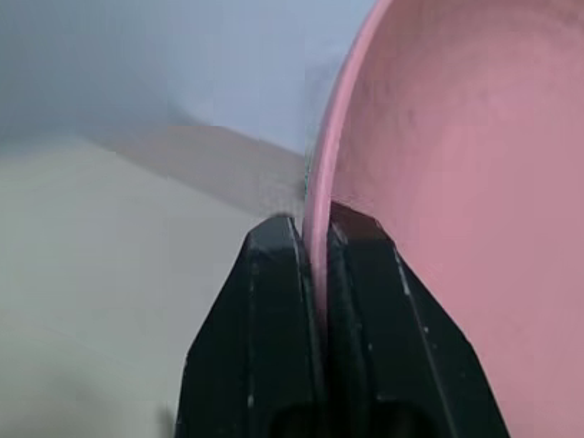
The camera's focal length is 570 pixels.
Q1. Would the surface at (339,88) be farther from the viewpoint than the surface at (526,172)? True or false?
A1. False.

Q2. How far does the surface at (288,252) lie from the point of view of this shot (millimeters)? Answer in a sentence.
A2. Along the camera's viewing axis, the surface at (288,252) is 75 millimeters out.

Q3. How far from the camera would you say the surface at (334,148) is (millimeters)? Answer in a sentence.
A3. The estimated depth of the surface at (334,148) from the camera is 84 millimeters.

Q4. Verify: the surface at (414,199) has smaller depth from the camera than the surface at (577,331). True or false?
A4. True.

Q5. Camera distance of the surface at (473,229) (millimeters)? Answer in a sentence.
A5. The z-distance from the camera to the surface at (473,229) is 136 millimeters.

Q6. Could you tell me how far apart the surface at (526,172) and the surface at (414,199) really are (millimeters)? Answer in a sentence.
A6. The surface at (526,172) and the surface at (414,199) are 41 millimeters apart.

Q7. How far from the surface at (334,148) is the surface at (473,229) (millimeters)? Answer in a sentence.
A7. The vector from the surface at (473,229) to the surface at (334,148) has a length of 64 millimeters.

